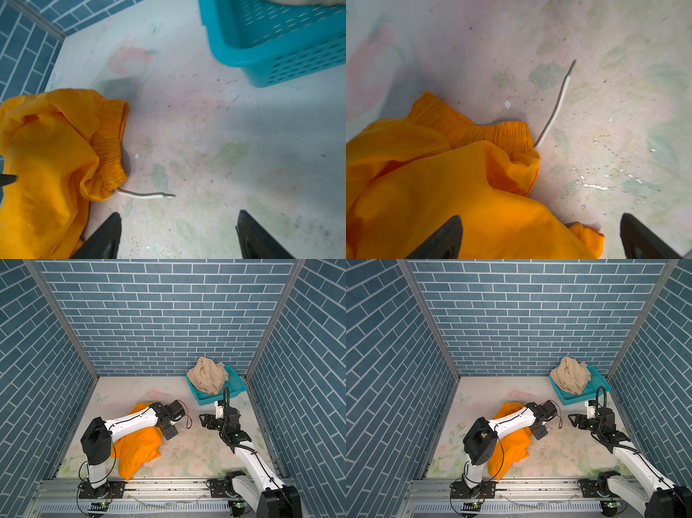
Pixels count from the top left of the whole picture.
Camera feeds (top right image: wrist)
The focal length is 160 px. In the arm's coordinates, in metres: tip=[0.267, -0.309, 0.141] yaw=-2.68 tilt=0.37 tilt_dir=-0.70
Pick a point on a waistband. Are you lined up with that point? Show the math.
Waistband: at (476, 128)
Where the gripper would land: (554, 153)
Gap right in the image ≈ -0.110 m
Gap up in the image ≈ 0.031 m
Image right, in the arm's axes = (cos(yaw), sin(yaw)) = (cos(-2.68), sin(-2.68)) = (-0.895, -0.445)
Image up, in the arm's axes = (-sin(yaw), cos(yaw)) = (0.445, -0.895)
Move = gap right × image right + gap up × image up = -0.110 × (-0.895, -0.445) + 0.031 × (0.445, -0.895) = (0.112, 0.021) m
Goal = tip + move = (0.267, -0.309) + (0.112, 0.021) = (0.379, -0.288) m
Distance to move = √(0.112² + 0.021²) = 0.114 m
Lined up (within 0.02 m)? 0.114 ≥ 0.02, so no
